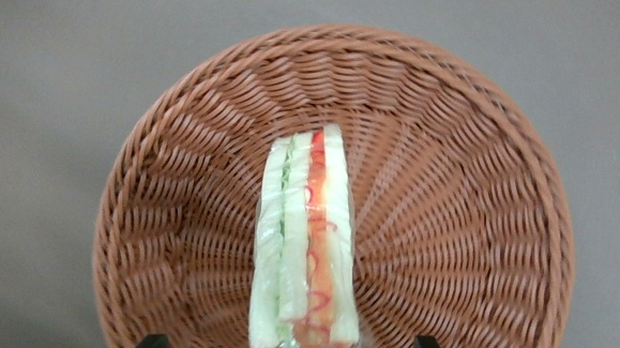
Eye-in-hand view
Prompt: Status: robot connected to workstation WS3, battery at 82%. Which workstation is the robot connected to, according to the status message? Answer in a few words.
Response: Workstation WS3

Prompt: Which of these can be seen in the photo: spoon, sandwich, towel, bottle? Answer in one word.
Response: Sandwich

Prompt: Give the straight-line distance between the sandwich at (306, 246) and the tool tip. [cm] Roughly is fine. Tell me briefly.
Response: Around 5 cm, I'd say.

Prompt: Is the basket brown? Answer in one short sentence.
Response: Yes, the basket is brown.

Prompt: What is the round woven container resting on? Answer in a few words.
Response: A plain grey surface

